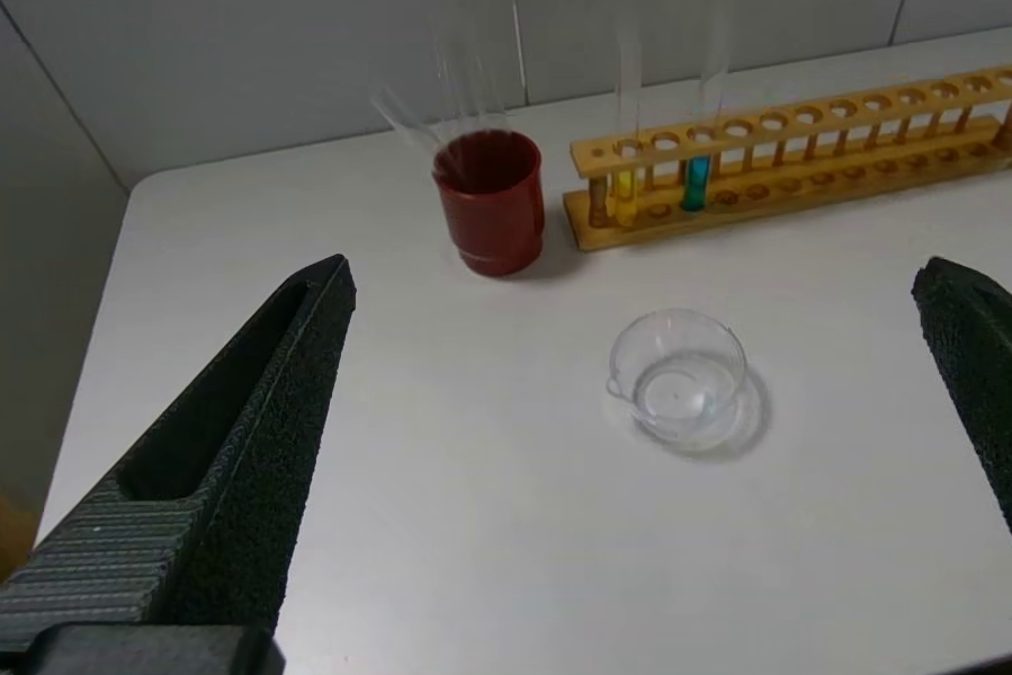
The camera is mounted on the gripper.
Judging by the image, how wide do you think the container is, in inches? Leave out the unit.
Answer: 3.6
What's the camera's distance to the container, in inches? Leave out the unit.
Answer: 19.8
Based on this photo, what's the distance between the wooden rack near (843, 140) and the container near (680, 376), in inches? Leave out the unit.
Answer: 10.2
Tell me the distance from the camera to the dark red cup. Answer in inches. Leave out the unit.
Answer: 20.0
